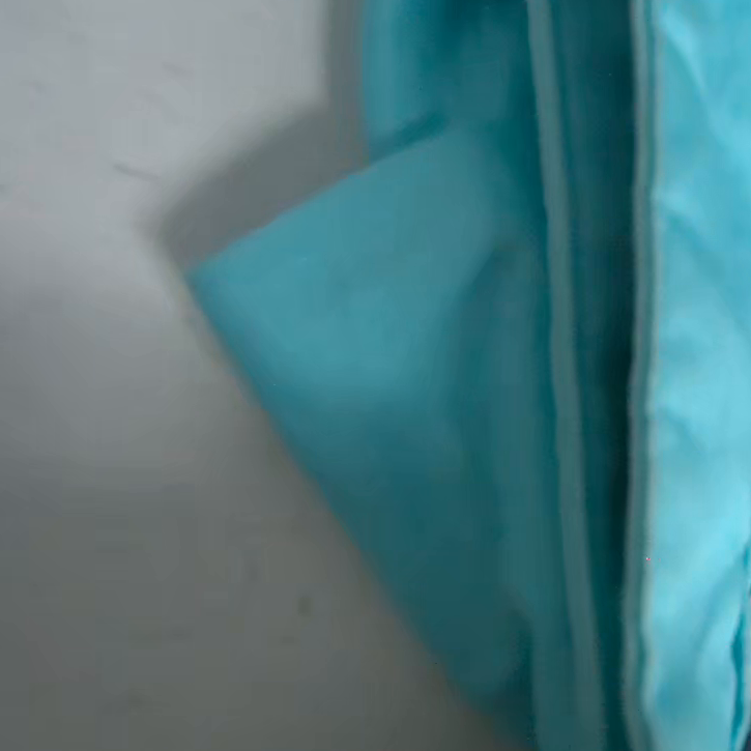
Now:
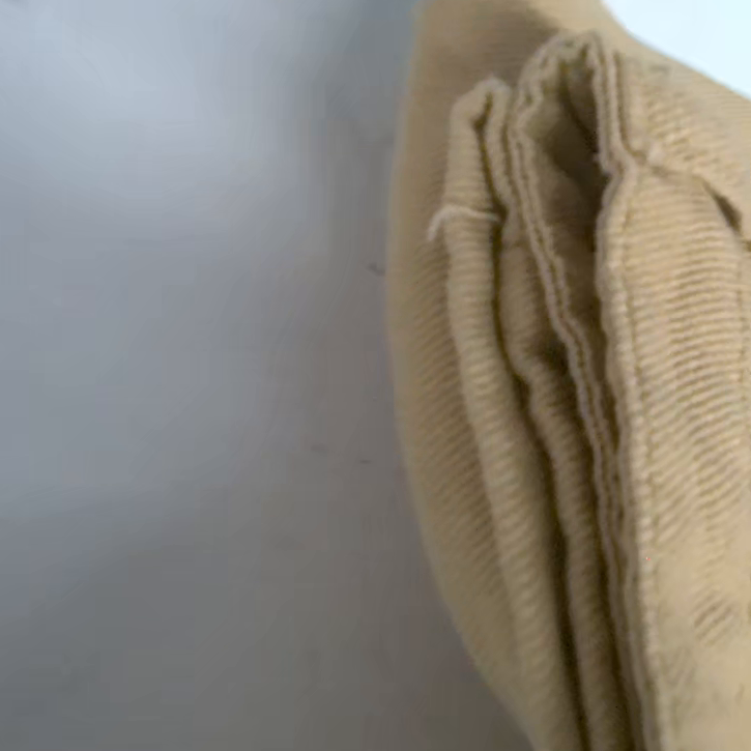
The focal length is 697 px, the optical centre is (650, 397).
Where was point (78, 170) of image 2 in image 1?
out of view
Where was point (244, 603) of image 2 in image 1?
out of view
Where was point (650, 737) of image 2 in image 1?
moved
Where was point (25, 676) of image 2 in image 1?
out of view
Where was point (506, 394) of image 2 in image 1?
moved
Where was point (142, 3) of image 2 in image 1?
out of view
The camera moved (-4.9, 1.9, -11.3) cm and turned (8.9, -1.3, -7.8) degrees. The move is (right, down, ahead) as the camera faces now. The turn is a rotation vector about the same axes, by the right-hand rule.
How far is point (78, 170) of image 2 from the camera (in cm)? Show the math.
Match in image 1: out of view, so can't triangulate
Depth ≈ 10.3 cm
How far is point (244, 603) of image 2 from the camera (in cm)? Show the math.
Match in image 1: out of view, so can't triangulate
Depth ≈ 11.5 cm
